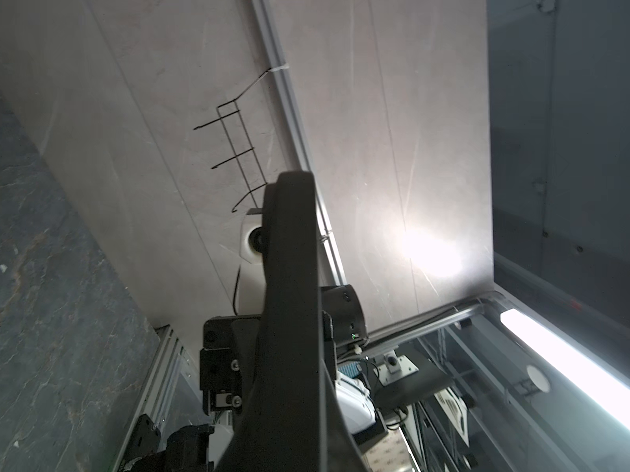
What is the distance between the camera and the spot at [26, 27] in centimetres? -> Around 41.1 cm.
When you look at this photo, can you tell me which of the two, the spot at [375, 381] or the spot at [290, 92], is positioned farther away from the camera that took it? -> The spot at [375, 381] is further.
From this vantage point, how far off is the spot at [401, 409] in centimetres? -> Estimated at 71.4 cm.
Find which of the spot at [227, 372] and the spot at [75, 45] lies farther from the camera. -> I think the spot at [75, 45].
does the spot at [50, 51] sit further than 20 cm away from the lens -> Yep
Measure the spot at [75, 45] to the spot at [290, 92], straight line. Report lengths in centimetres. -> Roughly 40.8 cm in a straight line.
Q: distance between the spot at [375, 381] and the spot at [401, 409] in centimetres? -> approx 13.7 cm
